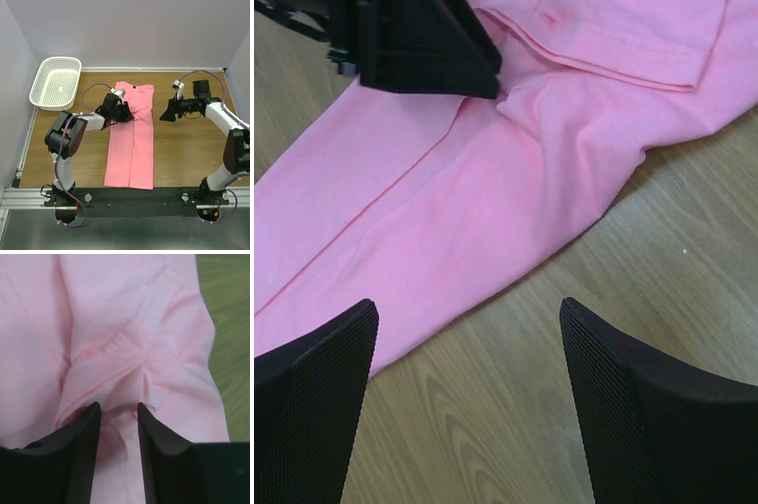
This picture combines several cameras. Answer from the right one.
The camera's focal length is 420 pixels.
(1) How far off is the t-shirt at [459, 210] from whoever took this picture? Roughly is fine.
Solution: Around 29 cm.
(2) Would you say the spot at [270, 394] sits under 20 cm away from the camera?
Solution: yes
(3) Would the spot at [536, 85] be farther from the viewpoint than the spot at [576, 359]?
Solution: yes
